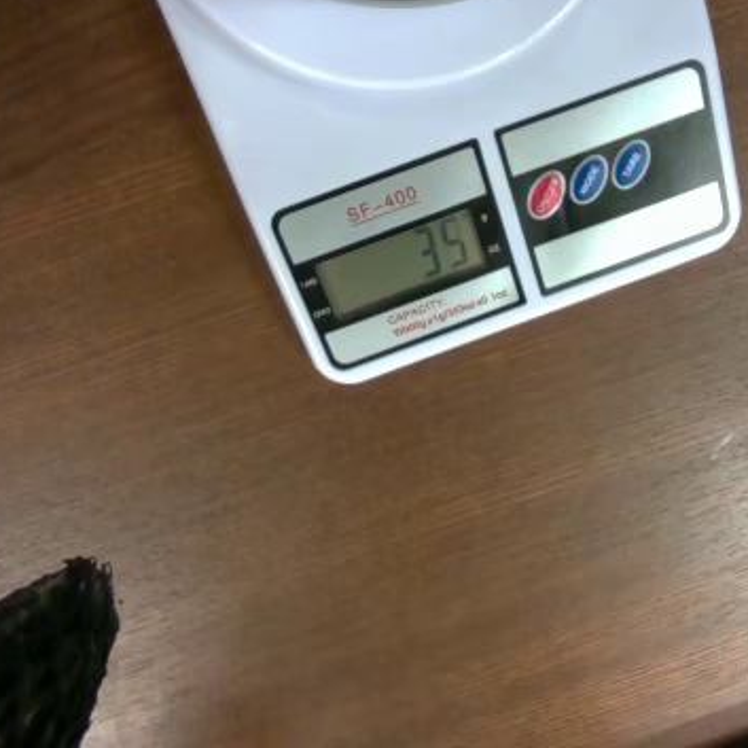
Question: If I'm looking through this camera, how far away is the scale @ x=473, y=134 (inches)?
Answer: That's 8.3 inches.

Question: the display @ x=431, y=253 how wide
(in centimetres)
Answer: roughly 1.8 centimetres

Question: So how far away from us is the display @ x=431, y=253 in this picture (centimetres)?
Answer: About 22.1 centimetres.

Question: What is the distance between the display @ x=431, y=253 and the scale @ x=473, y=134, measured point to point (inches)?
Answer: Looks like 1.5 inches.

